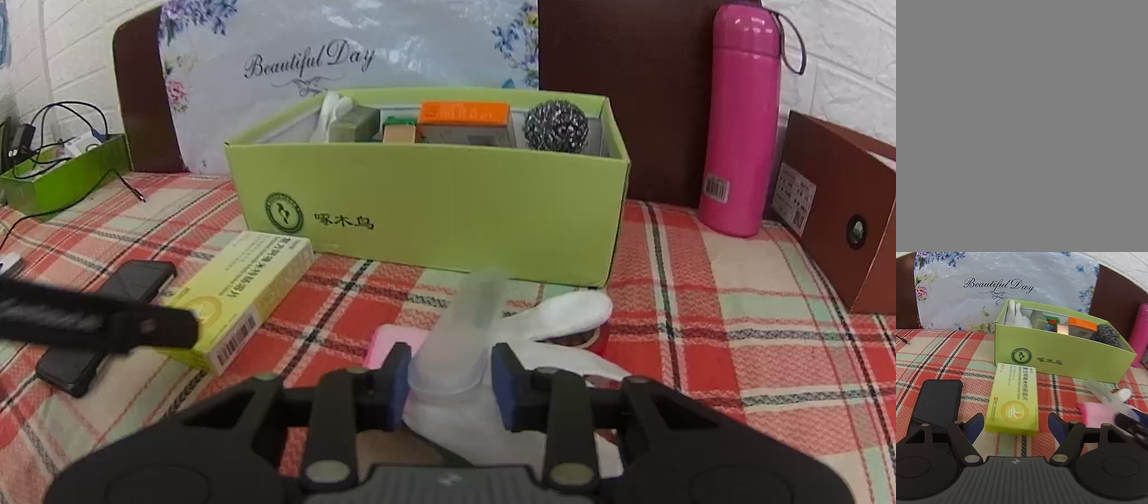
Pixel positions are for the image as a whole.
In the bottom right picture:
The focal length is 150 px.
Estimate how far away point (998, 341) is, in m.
0.238
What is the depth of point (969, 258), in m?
0.259
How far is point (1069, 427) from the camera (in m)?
0.101
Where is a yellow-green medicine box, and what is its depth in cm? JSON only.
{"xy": [1014, 401], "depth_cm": 20.1}
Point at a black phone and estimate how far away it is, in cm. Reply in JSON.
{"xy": [937, 401], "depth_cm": 19.9}
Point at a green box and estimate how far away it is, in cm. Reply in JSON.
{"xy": [1064, 355], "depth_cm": 24.8}
